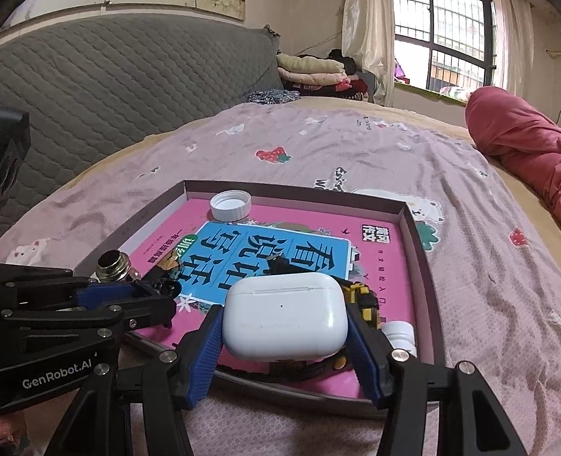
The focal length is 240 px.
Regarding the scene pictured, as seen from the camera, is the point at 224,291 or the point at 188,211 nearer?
the point at 224,291

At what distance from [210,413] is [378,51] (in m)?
2.849

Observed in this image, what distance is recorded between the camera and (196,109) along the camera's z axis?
914 millimetres

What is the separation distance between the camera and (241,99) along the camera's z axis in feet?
3.901

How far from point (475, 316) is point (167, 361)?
23.7 cm

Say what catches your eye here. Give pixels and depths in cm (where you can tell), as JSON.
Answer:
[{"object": "white earbud case", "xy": [287, 317], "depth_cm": 9.8}, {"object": "barred window", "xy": [443, 40]}, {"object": "box tray", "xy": [420, 255], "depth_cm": 18.3}]

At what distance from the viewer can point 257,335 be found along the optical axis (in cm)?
9.4

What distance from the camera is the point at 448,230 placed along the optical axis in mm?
260

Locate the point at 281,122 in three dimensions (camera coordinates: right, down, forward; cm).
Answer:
(0.2, -31.5, 66.9)

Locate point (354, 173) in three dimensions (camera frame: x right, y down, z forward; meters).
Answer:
(0.128, -0.097, 0.401)

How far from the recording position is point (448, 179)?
0.372 metres

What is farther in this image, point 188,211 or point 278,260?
point 188,211

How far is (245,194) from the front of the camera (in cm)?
29.9

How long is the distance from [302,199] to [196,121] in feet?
2.469

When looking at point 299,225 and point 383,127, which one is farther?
point 383,127

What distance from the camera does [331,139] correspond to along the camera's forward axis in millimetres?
537

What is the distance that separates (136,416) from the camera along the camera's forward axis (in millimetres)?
103

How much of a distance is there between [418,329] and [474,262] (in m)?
0.146
